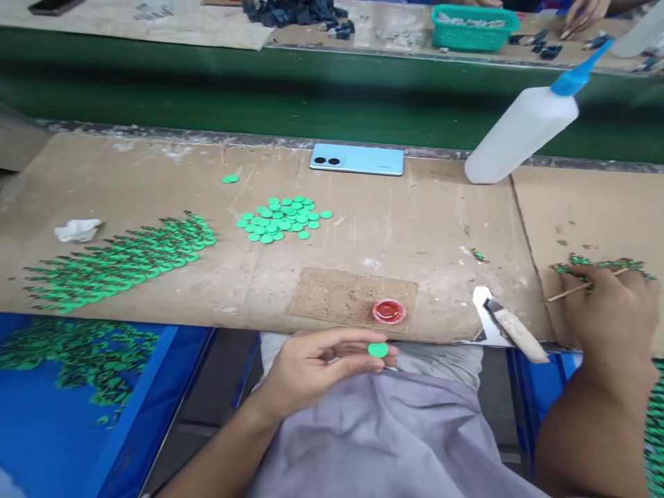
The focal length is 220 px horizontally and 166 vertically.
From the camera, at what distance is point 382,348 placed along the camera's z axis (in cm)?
19.6

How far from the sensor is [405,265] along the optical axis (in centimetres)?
31.2

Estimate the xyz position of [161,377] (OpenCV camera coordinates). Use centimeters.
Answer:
(-28.4, 28.7, 40.1)

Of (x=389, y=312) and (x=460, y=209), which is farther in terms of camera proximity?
(x=460, y=209)

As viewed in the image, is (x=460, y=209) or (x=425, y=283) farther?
(x=460, y=209)

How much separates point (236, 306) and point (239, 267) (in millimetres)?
71

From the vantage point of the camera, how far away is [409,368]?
0.37 metres

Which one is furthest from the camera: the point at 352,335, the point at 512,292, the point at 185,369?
the point at 185,369

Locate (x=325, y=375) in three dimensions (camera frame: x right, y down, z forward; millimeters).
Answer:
(-5, 145, 192)

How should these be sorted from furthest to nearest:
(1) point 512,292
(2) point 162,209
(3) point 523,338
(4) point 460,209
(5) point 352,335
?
(2) point 162,209 > (4) point 460,209 > (1) point 512,292 > (3) point 523,338 > (5) point 352,335

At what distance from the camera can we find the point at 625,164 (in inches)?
14.36

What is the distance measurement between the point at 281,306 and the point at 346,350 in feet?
0.40

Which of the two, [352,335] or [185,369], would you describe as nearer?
[352,335]

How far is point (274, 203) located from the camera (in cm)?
36.2

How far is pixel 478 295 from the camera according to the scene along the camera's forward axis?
28.8 centimetres

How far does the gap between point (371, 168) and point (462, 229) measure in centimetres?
20.4

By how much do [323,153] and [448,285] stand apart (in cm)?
35.3

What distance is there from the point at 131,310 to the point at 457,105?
741 millimetres

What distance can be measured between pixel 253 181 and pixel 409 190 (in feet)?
0.86

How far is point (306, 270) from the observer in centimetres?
31.9

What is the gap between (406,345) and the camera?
1.336 feet

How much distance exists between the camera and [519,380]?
426mm

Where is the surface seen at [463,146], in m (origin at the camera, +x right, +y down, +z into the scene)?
(0.261, -0.267, 0.408)
